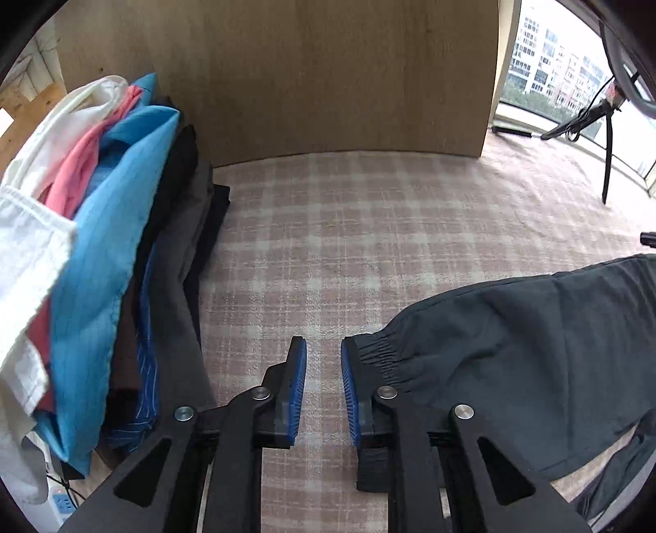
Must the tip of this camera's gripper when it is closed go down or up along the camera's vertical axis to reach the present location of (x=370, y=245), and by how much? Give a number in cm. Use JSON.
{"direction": "up", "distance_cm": 6.7}

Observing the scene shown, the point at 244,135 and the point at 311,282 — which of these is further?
the point at 244,135

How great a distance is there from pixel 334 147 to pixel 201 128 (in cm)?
18.6

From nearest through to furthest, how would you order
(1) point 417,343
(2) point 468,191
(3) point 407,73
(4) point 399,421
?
(4) point 399,421, (1) point 417,343, (3) point 407,73, (2) point 468,191

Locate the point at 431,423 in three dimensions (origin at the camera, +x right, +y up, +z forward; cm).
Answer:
(3.4, -4.6, 6.4)

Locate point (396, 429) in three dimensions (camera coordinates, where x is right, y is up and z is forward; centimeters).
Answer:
(2.0, -4.3, 6.0)

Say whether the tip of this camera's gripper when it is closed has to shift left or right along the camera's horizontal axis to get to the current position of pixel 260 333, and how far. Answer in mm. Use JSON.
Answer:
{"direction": "left", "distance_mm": 55}

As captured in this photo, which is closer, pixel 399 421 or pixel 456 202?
pixel 399 421

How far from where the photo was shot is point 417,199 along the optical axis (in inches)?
10.96

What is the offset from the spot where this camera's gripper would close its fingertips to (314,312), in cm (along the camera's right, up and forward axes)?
(-0.8, 0.5, 8.9)

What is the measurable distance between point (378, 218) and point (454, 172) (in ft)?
0.523

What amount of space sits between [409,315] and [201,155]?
335 millimetres

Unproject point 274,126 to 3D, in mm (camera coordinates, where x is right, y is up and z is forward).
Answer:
(-65, 196, 281)

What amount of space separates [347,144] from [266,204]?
14.0cm

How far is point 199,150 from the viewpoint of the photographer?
29.1 centimetres

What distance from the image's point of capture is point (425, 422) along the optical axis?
0.065m

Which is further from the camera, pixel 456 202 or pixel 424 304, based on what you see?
pixel 456 202

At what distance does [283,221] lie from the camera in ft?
0.876

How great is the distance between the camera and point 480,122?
26.4cm

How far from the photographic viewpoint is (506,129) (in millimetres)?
368

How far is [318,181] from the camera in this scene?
295mm

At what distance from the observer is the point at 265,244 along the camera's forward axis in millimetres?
254

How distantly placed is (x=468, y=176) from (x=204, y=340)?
39.0 cm

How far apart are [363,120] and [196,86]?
22.1 centimetres

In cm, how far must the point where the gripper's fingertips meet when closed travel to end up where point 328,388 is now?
8.0

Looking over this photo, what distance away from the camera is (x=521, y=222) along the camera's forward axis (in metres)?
0.263

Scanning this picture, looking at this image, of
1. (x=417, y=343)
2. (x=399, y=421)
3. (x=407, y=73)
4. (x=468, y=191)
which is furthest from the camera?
(x=468, y=191)
